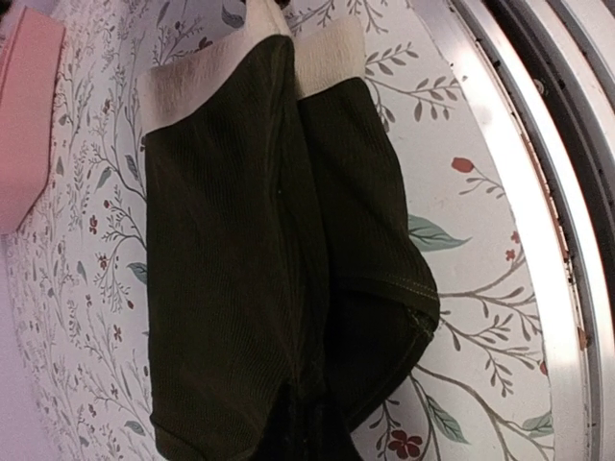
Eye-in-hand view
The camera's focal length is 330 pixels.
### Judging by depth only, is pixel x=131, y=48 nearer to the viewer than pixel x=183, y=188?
nope

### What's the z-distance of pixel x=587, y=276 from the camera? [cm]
approximately 10.2 cm

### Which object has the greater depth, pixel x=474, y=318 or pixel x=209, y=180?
pixel x=209, y=180

